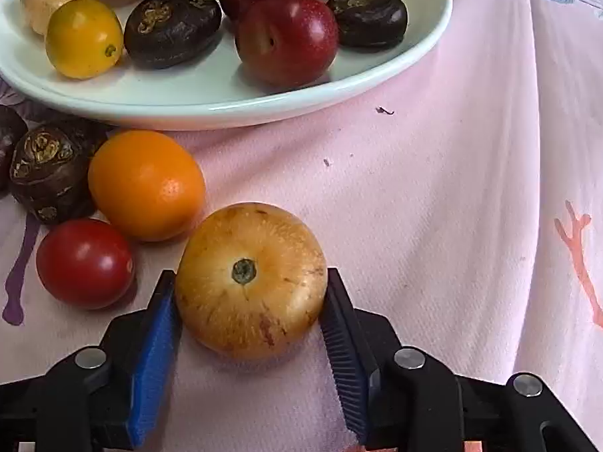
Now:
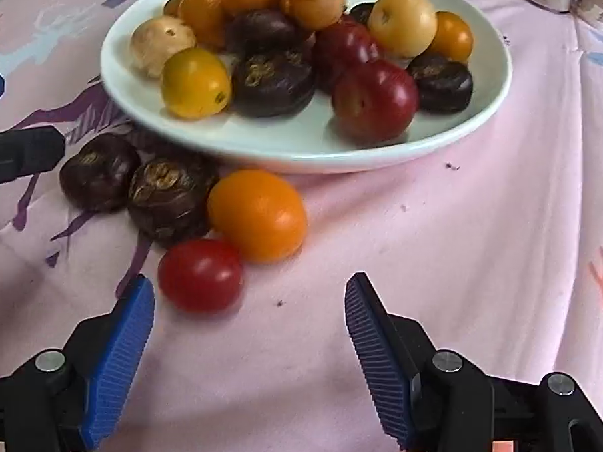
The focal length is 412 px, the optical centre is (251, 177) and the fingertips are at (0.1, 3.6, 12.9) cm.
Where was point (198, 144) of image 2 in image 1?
[82, 106]
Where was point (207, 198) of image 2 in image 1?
[88, 170]
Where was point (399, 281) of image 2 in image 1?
[326, 249]
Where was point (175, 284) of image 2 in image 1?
[54, 276]
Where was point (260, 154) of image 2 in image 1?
[151, 111]
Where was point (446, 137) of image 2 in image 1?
[373, 75]
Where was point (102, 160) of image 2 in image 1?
out of view
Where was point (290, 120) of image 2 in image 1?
[192, 70]
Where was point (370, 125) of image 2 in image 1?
[281, 66]
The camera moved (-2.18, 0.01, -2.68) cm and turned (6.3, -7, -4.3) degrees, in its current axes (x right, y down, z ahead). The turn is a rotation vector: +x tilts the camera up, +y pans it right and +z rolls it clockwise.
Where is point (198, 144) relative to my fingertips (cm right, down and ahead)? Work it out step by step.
Same point in image 1: (82, 106)
Lens distortion: too large to triangulate
Depth ≈ 16.7 cm
Right of the camera = (x - centre x) × depth / focal length = (198 - 251) × 16.7 / 412 = -2.1 cm
Down from the camera = (y - centre y) × depth / focal length = (144 - 177) × 16.7 / 412 = -1.3 cm
From the fingertips = (right, down, depth) - fingertips = (-2.1, -1.3, 16.7) - (0.1, 3.6, 12.9) = (-2.2, -4.9, 3.8) cm
Between the fingers? no
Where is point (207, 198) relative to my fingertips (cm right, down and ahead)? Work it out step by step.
Same point in image 1: (88, 170)
Lens distortion: too large to triangulate
Depth ≈ 17.3 cm
Right of the camera = (x - centre x) × depth / focal length = (207 - 251) × 17.3 / 412 = -1.8 cm
Down from the camera = (y - centre y) × depth / focal length = (198 - 177) × 17.3 / 412 = 0.9 cm
From the fingertips = (right, down, depth) - fingertips = (-1.8, 0.9, 17.3) - (0.1, 3.6, 12.9) = (-1.9, -2.7, 4.4) cm
Between the fingers? no
